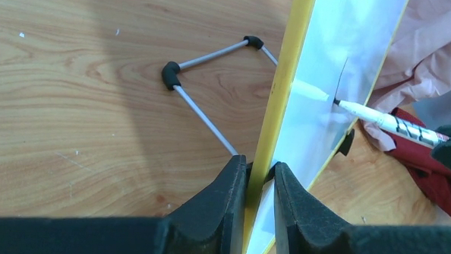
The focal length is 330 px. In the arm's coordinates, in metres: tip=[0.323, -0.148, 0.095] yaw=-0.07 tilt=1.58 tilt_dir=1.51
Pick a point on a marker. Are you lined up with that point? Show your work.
Marker: pixel (395, 125)
Spot straight below the gripper: (260, 166)
Error right in the image: about 0.081 m
Error up in the image: about 0.051 m
Image right, in the arm's axes = (cos(yaw), sin(yaw)) = (cos(-0.07), sin(-0.07)) = (0.998, -0.070)
Image up, in the arm's axes = (-sin(yaw), cos(yaw)) = (0.070, 0.998)
Move = error right * image right + error up * image up = 0.081 * (0.998, -0.070) + 0.051 * (0.070, 0.998) = (0.084, 0.045) m
New position = tip + move = (0.323, -0.148) + (0.084, 0.045) = (0.407, -0.103) m
Length of the move = sqrt(0.084^2 + 0.045^2) = 0.095 m
Lined up (within 0.02 m)? 0.095 >= 0.02, so no
